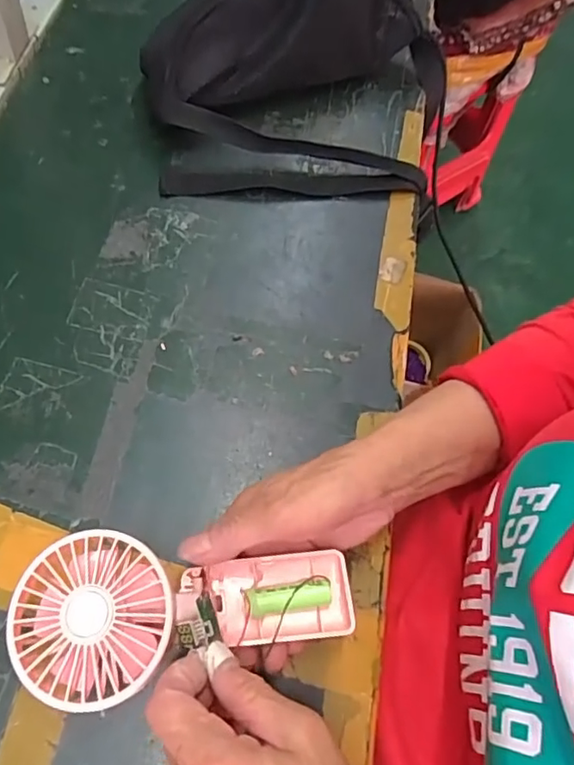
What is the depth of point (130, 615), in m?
0.28
